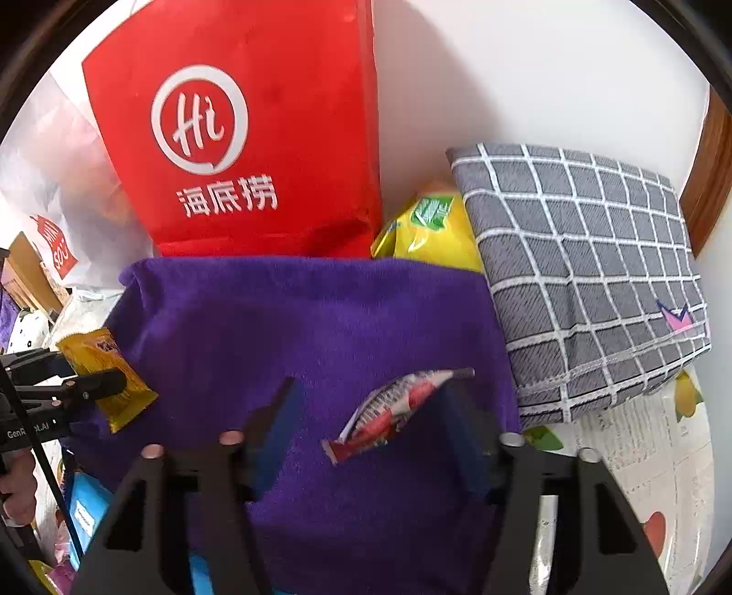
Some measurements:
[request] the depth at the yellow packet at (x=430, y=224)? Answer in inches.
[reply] approx. 8.2 in
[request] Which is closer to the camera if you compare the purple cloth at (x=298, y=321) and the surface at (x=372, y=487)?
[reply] the surface at (x=372, y=487)
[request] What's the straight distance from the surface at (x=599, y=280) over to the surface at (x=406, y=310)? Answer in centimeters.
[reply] approx. 16.4 cm
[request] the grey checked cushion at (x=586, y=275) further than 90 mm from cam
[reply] yep
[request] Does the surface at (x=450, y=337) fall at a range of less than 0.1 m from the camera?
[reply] nope
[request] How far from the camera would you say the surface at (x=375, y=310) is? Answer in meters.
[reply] approx. 0.207 m
